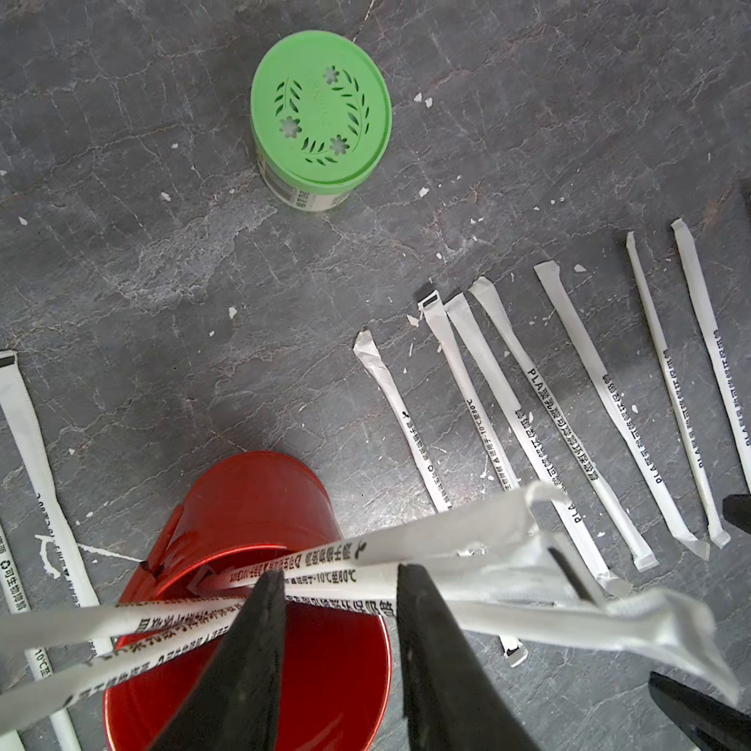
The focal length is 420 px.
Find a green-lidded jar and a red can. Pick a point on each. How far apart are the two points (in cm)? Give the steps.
Green-lidded jar: pixel (321, 122), depth: about 20.0 cm
Red can: pixel (263, 501), depth: about 17.6 cm
Offset across the image: about 16.2 cm
Depth offset = 20.0 - 17.6 = 2.4 cm
Total distance = sqrt(offset across the image^2 + depth offset^2) = sqrt(16.2^2 + 2.4^2) = 16.4 cm
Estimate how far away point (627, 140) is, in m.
0.292
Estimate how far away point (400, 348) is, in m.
0.265
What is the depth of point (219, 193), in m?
0.239
